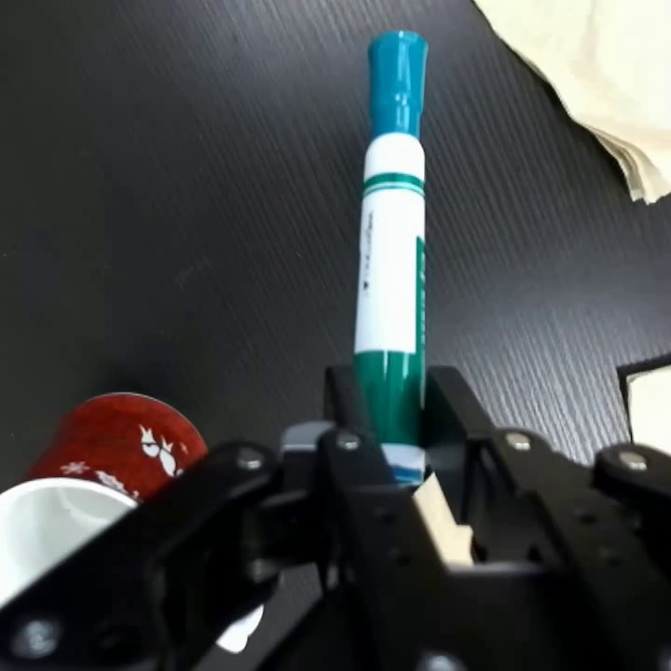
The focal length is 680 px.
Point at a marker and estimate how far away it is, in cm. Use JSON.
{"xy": [391, 290], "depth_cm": 18.0}
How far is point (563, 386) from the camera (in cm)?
34.7
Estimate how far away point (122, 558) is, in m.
0.095
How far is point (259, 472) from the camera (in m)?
0.117
